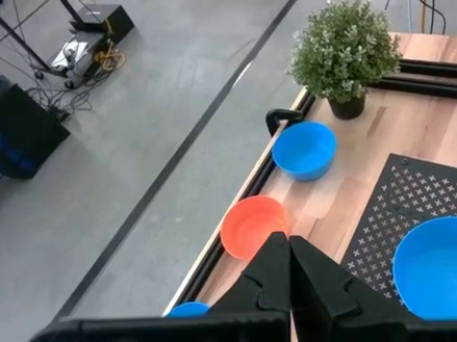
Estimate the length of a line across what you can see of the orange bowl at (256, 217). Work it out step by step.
True span ≈ 12.1 cm
Edge pixels: (222, 246), (280, 205)
Span in the image = √((280 − 222)² + (246 − 205)²) = 71 px
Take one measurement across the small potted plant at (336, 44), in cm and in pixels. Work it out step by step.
True span ≈ 15.1 cm
Edge pixels: (309, 22), (379, 80)
Span in the image = √((379 − 309)² + (80 − 22)²) = 91 px
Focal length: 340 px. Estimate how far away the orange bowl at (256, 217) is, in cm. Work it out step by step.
Distance from the camera = focal length × true span / span in the image = 340 × 12.1 / 71 = 57.9 cm
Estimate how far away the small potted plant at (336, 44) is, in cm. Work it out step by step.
Distance from the camera = focal length × true span / span in the image = 340 × 15.1 / 91 = 56.4 cm
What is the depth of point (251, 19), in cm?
263.0
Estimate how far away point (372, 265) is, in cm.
38.6
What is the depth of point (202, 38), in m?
2.664
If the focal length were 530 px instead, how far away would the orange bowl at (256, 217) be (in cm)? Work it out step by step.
Distance from the camera = focal length × true span / span in the image = 530 × 12.1 / 71 = 90.3 cm
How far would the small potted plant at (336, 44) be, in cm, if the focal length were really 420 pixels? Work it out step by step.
Distance from the camera = focal length × true span / span in the image = 420 × 15.1 / 91 = 69.7 cm
